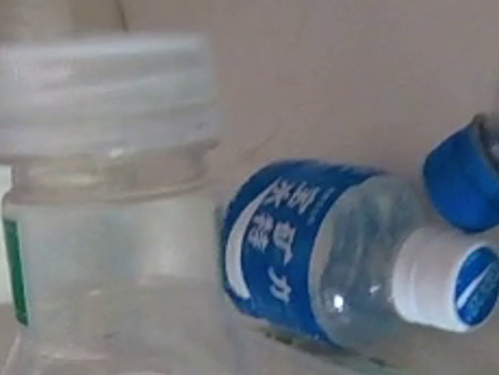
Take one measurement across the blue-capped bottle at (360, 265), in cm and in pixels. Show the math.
True size ≈ 5.9 cm
Edge pixels: (347, 348), (376, 173)
Size in the image = √((376 - 347)² + (348 - 173)²) = 177 px
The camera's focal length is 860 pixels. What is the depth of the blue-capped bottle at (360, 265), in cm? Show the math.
Distance = focal length × true size / size in the image = 860 × 5.9 / 177 = 28.7 cm
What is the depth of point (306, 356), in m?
0.296
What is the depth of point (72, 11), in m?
0.442
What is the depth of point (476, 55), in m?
0.293
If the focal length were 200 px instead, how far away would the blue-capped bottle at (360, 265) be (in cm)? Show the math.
Distance = focal length × true size / size in the image = 200 × 5.9 / 177 = 6.7 cm
